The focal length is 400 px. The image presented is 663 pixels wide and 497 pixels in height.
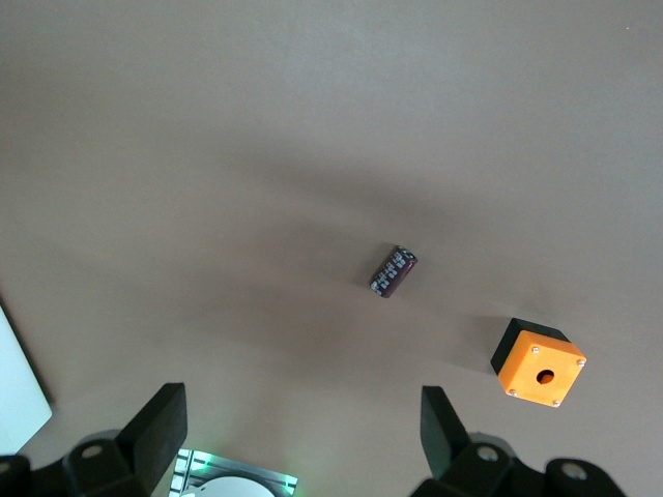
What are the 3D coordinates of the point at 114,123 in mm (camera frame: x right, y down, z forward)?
(-256, -147, 463)

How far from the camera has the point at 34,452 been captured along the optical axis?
2.134 ft

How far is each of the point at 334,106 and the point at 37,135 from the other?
13.93 inches

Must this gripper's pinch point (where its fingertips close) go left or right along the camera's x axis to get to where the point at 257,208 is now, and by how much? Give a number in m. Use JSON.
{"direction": "left", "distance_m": 0.083}

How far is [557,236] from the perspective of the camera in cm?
48.6

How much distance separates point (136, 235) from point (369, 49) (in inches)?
14.19

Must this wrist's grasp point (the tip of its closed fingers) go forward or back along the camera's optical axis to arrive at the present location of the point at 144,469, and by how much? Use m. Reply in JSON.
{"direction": "back", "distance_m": 0.045}

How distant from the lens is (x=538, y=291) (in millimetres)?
512

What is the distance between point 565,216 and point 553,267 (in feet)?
0.216

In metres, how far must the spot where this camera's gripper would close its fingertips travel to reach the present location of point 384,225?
0.347

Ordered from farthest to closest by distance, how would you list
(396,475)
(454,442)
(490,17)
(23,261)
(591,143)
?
(396,475) → (23,261) → (591,143) → (490,17) → (454,442)

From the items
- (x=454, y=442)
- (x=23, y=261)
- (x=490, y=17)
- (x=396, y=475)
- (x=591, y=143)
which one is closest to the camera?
(x=454, y=442)

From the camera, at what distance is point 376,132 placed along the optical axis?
453mm

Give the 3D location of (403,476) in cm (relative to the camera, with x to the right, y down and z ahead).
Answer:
(11.0, 36.1, 63.3)

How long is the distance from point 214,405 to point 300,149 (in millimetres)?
401

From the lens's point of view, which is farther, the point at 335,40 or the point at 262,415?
the point at 262,415

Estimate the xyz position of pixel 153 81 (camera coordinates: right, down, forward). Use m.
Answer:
(-0.202, -0.189, 0.445)

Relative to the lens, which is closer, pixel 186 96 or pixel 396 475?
pixel 186 96

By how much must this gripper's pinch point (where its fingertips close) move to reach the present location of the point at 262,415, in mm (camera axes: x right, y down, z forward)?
(-97, 191, 439)

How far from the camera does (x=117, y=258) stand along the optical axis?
52.3 centimetres

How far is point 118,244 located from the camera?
1.693ft

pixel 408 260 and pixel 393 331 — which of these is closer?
pixel 408 260

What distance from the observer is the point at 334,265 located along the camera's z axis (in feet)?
1.680

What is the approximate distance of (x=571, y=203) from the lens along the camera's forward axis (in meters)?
0.471

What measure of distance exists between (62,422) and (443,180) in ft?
2.225

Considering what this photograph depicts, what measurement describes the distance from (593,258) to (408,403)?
1.030ft

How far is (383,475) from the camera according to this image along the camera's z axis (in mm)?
635
